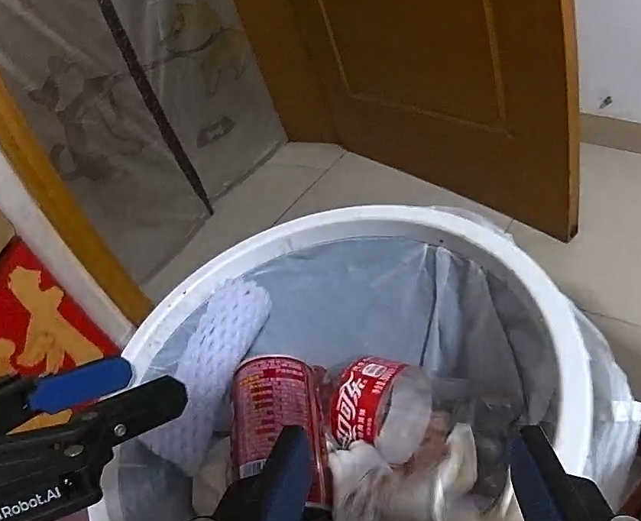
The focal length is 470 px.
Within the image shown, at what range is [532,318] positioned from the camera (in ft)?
0.625

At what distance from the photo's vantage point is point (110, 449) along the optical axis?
0.165 metres

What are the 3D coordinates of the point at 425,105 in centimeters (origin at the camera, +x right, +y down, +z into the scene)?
(21.9, -34.7, 98.8)

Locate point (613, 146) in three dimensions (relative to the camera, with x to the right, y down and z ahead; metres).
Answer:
(0.741, -0.324, 1.032)

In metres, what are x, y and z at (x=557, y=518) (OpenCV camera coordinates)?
(0.042, 0.046, 0.068)

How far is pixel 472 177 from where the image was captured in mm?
999

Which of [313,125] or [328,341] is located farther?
[313,125]

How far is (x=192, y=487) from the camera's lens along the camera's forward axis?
0.253 meters

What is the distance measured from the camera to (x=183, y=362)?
27.8 cm

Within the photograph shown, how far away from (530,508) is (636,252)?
90.0cm

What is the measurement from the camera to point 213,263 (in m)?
0.298

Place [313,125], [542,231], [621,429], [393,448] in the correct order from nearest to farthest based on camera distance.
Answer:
[621,429] < [393,448] < [542,231] < [313,125]

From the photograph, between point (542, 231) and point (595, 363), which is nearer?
point (595, 363)

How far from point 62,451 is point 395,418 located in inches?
6.55

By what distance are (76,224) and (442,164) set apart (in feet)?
2.647

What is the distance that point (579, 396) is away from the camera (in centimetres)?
15.2

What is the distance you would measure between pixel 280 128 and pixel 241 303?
4.434 feet

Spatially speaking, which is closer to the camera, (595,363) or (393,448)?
(595,363)

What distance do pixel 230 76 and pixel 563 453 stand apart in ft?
4.692

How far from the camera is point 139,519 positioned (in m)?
0.200

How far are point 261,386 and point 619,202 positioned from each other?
0.955 m

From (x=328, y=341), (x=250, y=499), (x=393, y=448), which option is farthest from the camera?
(x=328, y=341)

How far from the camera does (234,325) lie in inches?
11.59
